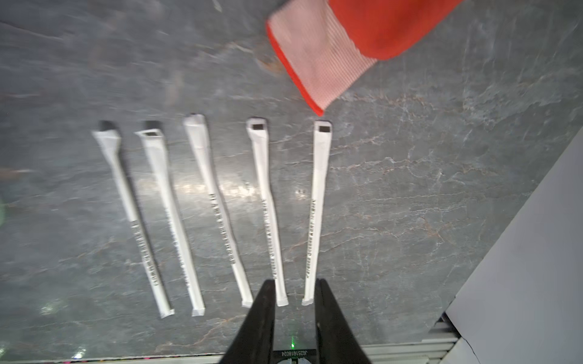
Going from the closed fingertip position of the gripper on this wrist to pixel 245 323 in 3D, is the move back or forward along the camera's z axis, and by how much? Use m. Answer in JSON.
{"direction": "back", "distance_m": 0.027}

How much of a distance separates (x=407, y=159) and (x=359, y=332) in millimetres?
292

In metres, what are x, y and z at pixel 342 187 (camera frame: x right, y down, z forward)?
(0.051, 0.009, 0.207)

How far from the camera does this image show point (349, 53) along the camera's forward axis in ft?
0.484

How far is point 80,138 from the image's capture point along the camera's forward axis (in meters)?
0.164

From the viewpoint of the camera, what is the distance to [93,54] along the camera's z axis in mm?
141

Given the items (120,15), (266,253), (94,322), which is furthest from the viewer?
(94,322)

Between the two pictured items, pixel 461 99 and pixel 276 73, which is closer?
pixel 276 73

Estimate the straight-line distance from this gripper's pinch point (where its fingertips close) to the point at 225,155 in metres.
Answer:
0.126

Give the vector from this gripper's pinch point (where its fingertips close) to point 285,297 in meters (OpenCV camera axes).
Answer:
(-0.011, 0.101, 0.181)

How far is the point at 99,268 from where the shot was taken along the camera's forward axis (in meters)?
0.226

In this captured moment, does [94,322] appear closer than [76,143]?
No

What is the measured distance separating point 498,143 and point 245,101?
246mm

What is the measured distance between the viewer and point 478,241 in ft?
0.870

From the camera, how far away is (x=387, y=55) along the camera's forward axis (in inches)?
5.78

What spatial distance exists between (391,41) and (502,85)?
0.119 meters

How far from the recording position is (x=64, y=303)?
0.246 m

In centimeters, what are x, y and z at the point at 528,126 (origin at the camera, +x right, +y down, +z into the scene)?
(22.9, -4.5, 19.7)

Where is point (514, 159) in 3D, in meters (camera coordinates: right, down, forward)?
(0.231, -0.017, 0.213)

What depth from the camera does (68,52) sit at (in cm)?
13.9

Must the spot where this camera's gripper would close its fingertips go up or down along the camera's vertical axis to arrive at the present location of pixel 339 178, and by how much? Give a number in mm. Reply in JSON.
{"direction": "up", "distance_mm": 49}

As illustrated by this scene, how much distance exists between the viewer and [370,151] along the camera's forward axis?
19.2 centimetres

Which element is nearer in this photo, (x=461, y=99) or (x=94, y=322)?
(x=461, y=99)

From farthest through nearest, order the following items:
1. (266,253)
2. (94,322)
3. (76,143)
(94,322), (266,253), (76,143)

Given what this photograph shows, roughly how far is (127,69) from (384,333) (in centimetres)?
47.0

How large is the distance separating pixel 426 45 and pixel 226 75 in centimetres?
15.4

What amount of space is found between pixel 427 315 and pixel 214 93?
1.410 ft
